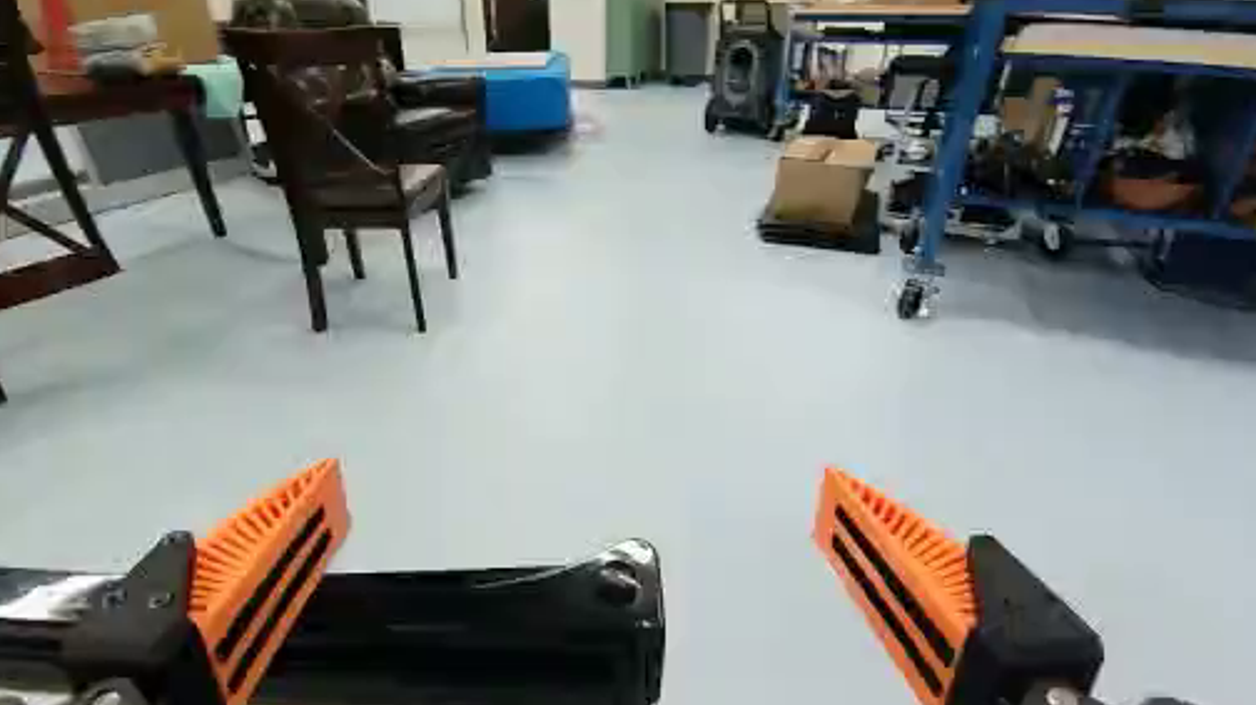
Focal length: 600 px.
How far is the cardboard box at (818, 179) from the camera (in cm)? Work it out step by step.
Actual size: about 37.2 cm
Opposite edges: (778, 174), (862, 186)
Apparent size = sqrt((862 - 778)^2 + (186 - 174)^2) = 85 px
Depth = focal length * actual size / apparent size = 600 * 37.2 / 85 = 262.6 cm
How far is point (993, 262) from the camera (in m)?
2.472
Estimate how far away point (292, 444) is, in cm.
146.3
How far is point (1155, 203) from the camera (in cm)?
172.0
